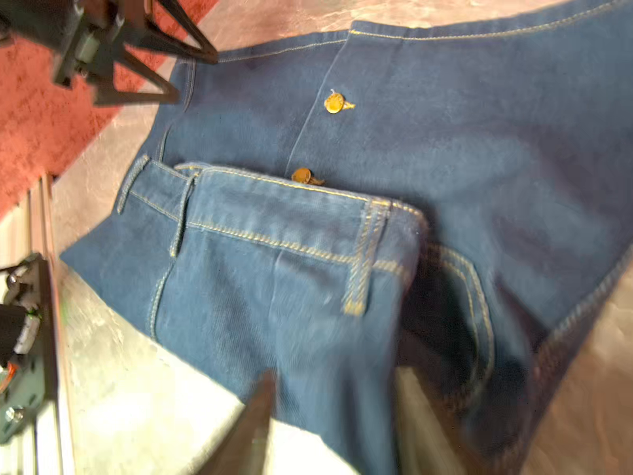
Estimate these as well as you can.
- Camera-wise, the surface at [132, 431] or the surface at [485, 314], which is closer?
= surface at [485, 314]
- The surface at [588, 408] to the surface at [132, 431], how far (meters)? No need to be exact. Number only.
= 0.31
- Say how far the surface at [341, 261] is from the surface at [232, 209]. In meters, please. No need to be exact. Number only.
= 0.10
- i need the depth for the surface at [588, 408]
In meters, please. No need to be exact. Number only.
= 0.11
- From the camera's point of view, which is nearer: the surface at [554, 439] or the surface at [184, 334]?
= surface at [554, 439]
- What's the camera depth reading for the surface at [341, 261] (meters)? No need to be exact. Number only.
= 0.15
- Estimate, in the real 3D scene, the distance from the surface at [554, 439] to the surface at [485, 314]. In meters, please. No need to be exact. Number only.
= 0.06
